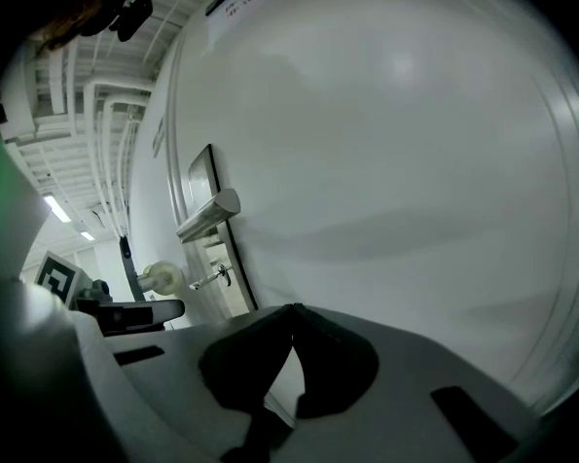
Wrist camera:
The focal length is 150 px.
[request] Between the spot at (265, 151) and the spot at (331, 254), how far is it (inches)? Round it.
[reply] 5 inches.
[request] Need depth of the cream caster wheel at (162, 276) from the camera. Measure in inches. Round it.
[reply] 16 inches.
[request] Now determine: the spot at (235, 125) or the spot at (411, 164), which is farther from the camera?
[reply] The spot at (235, 125).
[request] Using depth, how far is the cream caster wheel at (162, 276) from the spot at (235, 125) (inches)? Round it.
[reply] 21 inches.
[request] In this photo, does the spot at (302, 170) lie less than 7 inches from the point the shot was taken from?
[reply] Yes.
